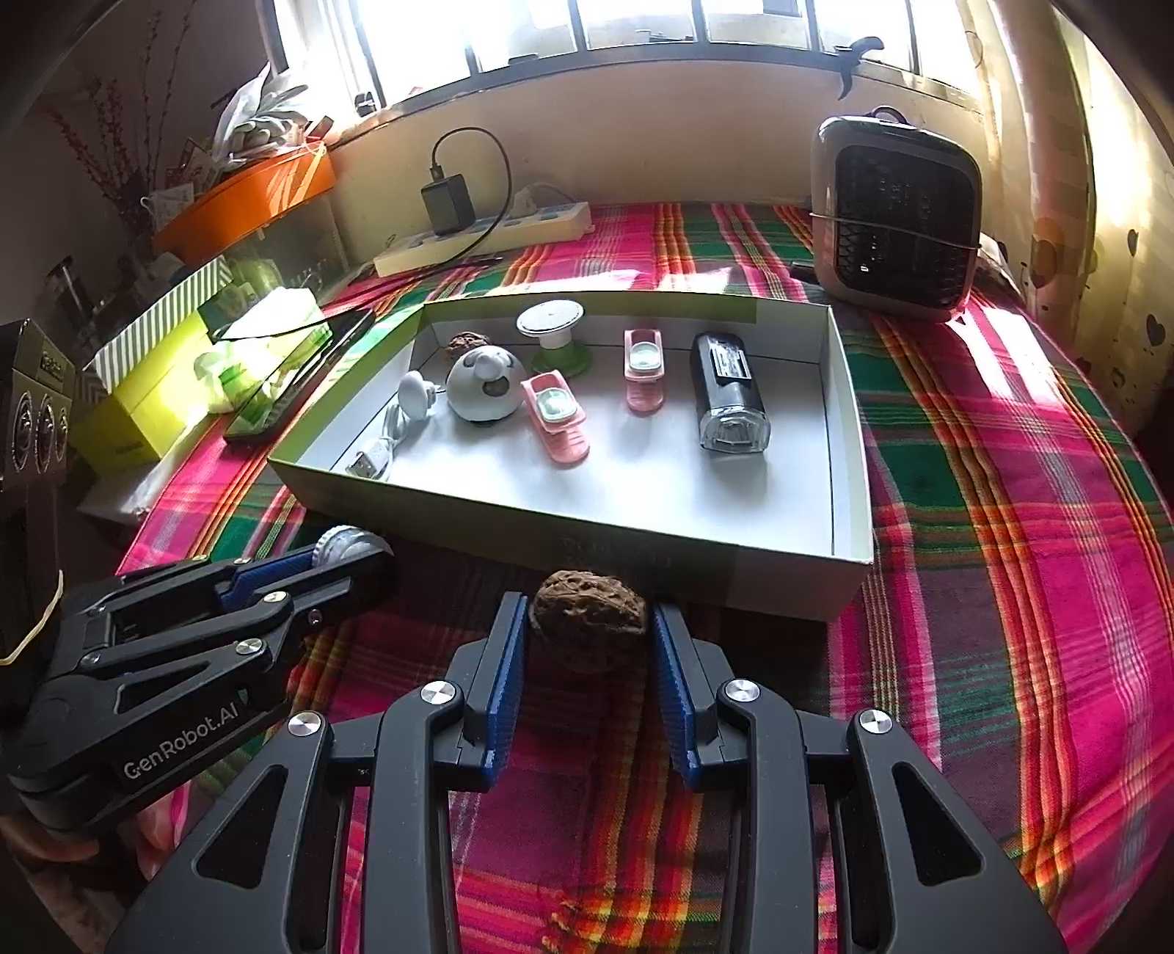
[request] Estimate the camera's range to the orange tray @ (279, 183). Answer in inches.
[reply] 13.6
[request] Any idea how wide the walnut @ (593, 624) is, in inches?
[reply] 1.2
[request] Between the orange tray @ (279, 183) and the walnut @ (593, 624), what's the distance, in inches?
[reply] 23.1
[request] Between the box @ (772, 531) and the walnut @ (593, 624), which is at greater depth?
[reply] box
